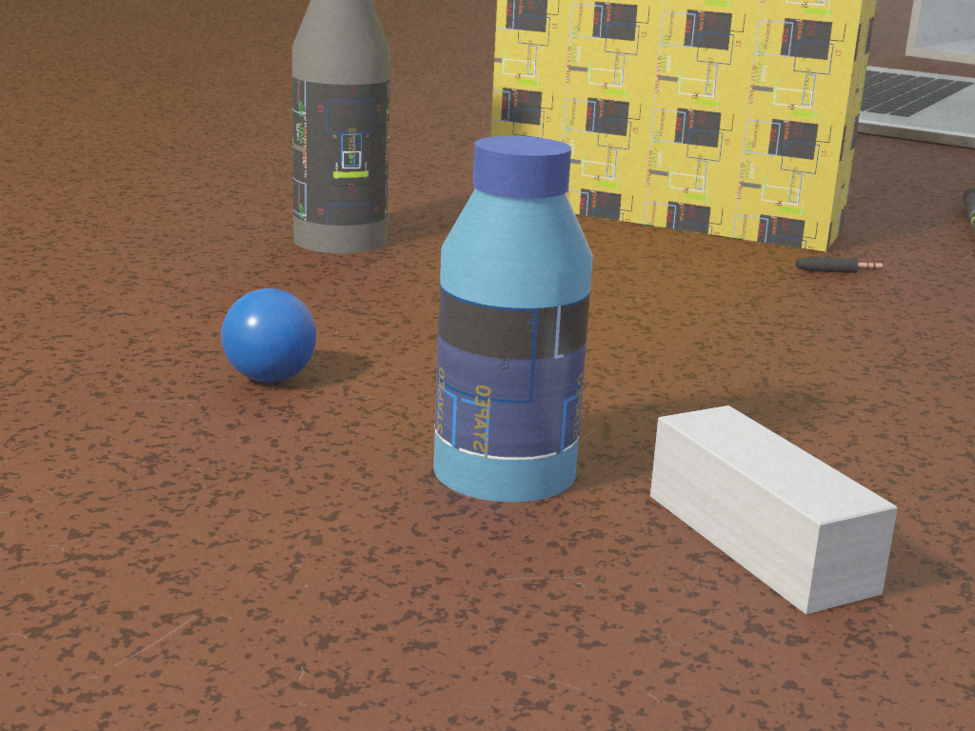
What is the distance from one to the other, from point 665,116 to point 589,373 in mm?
256

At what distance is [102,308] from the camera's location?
57.5 cm

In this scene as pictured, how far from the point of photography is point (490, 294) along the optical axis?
394 mm

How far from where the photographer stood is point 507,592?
365mm

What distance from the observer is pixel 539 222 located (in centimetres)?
39.3

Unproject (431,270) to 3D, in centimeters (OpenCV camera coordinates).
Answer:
(-2.8, -4.8, 65.3)

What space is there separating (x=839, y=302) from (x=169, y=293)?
1.056ft

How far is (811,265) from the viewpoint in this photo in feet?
2.23

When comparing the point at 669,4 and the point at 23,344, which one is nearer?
the point at 23,344

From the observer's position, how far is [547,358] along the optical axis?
40.2cm

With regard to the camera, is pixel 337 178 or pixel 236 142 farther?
pixel 236 142

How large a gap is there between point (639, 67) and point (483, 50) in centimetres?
75.6

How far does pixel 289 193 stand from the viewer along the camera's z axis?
2.593ft

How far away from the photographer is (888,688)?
1.082ft

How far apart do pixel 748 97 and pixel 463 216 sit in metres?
0.36

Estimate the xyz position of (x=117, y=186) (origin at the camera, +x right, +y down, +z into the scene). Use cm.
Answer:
(-22.5, -10.9, 78.8)

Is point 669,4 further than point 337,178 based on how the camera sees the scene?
Yes
